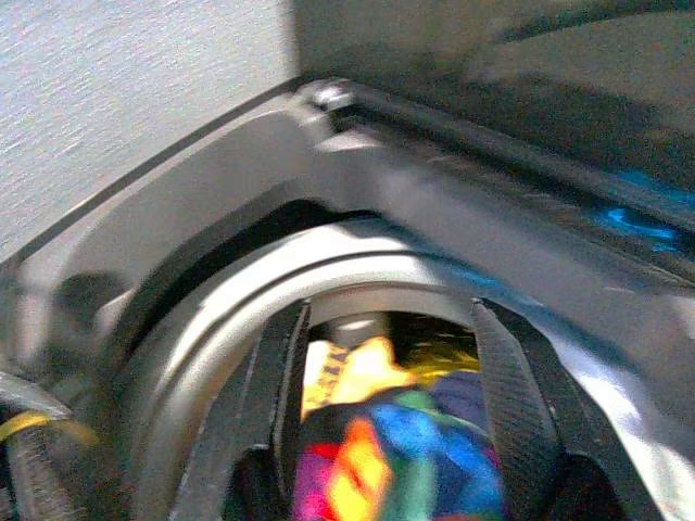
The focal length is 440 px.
Could you figure out which of the point at x=599, y=160 and the point at x=584, y=442 is farther away?
Options: the point at x=599, y=160 | the point at x=584, y=442
Answer: the point at x=599, y=160
The point at x=130, y=263 is how far from the camera?
Options: 34.4 centimetres | 66.6 centimetres
Answer: 34.4 centimetres
How much distance separates the camera from the point at x=512, y=229?
Options: 41.2 centimetres | 29.3 centimetres
Answer: 29.3 centimetres
Tell me whether the point at x=262, y=99 is closer to the camera than the point at x=7, y=347.
Options: Yes | No
Answer: No
How far is the point at x=559, y=384 to the point at x=7, y=347?
Options: 50.2 centimetres | 31.7 centimetres
Answer: 31.7 centimetres
What depth does the camera see the point at x=559, y=384 at?
Options: 7.5 centimetres | 3.7 centimetres | 15.2 centimetres
Answer: 7.5 centimetres
